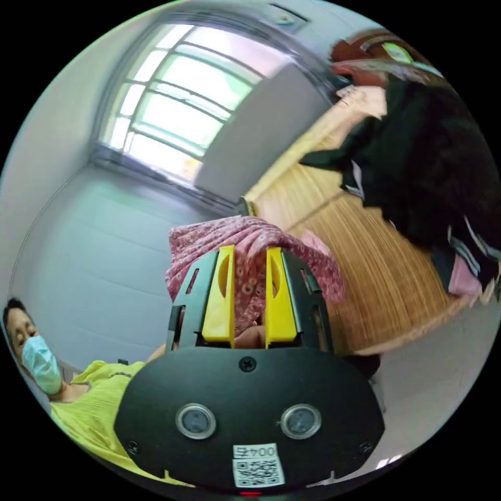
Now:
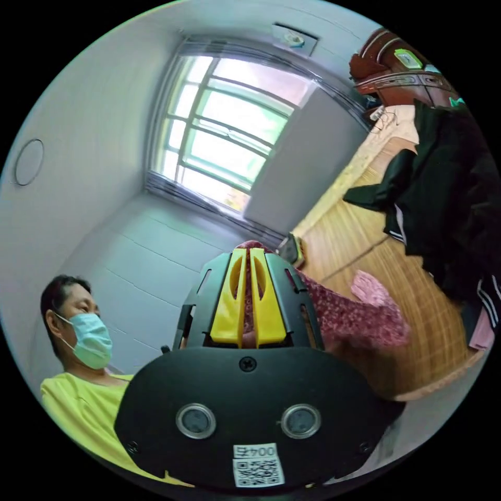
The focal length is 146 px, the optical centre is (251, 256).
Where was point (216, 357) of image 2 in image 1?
on the gripper
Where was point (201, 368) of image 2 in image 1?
on the gripper
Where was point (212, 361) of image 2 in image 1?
on the gripper
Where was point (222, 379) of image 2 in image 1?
on the gripper
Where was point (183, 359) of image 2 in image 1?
on the gripper
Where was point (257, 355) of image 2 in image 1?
on the gripper
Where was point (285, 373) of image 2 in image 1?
on the gripper
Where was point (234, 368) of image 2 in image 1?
on the gripper
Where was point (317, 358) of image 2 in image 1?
on the gripper
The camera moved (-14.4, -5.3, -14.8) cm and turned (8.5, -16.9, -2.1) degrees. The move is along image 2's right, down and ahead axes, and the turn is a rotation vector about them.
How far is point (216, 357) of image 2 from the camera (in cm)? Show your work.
Same point in image 1: it moves with the camera, so can't triangulate
Depth by eye ≈ 4.7 cm
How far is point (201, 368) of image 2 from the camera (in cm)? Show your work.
Same point in image 1: it moves with the camera, so can't triangulate
Depth by eye ≈ 4.3 cm
